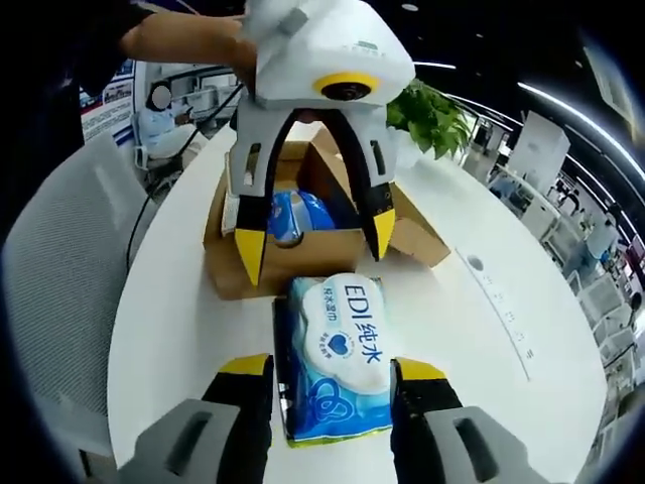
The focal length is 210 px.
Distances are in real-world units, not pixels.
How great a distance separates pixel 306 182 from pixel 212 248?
0.277 metres

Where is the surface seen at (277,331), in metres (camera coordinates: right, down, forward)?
(-0.057, 0.076, 0.209)

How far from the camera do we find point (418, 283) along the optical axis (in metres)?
0.289

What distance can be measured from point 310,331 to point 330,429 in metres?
0.078

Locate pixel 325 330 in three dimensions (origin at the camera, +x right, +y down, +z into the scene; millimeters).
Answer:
(-5, 52, 149)

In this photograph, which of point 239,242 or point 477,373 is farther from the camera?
point 477,373

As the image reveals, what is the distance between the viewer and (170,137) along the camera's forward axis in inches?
45.39

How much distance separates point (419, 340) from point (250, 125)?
0.266 metres

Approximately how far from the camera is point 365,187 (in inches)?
5.65

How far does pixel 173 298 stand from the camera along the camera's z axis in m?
0.203

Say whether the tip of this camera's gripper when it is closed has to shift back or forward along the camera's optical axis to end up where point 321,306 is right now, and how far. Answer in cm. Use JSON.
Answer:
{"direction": "forward", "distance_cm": 3.8}

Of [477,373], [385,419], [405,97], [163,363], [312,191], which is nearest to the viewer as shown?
[385,419]

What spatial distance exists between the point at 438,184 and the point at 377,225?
23.56 inches

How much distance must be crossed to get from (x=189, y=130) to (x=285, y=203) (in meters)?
1.698

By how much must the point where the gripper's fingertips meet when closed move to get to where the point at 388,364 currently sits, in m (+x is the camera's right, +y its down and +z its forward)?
(0.030, 0.021, 0.009)

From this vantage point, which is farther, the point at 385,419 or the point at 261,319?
the point at 261,319

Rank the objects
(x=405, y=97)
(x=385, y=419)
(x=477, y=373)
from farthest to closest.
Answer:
(x=405, y=97), (x=477, y=373), (x=385, y=419)

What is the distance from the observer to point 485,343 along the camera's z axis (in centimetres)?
23.1

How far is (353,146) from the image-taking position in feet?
0.436

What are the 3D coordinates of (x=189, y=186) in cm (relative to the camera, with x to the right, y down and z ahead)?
(-31.5, -16.2, 37.5)

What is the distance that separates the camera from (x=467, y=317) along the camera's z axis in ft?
0.852

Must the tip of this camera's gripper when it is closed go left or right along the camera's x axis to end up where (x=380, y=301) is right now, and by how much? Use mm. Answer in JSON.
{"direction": "right", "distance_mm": 31}

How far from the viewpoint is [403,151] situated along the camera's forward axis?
59.2cm

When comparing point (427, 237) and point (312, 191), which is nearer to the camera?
point (427, 237)

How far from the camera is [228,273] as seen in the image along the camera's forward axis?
0.189m

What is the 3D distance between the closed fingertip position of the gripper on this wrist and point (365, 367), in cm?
2.4

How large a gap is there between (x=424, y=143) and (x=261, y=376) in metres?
0.656
